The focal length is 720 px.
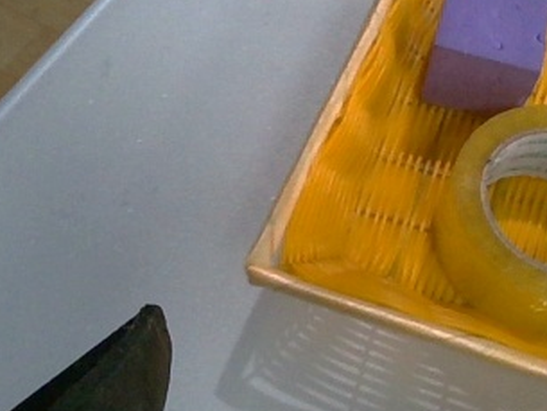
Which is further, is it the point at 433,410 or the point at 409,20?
the point at 409,20

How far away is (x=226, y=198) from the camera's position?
0.408 m

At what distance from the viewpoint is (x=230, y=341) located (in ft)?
1.215

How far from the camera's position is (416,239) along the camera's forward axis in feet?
1.253

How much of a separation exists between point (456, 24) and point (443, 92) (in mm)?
44

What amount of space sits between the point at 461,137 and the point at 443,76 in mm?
44

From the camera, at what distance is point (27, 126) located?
0.432 m

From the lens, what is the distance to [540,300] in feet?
1.027

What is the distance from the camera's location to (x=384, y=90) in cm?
40.0

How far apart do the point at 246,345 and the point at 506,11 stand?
0.224 m

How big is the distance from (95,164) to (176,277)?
8.4 centimetres

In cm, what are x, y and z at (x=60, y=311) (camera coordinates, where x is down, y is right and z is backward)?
(5.3, -10.5, -38.1)

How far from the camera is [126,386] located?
0.089 metres

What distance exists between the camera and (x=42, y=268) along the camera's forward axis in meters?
0.392

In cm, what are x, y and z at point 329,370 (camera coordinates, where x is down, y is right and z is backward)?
(8.3, 2.9, -36.2)

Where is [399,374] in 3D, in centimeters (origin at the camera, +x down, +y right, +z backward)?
(8.5, 6.4, -36.0)

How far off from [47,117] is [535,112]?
0.276 meters

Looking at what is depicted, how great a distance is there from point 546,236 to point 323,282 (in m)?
0.144

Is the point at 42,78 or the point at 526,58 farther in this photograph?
the point at 42,78

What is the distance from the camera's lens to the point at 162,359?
10.3cm
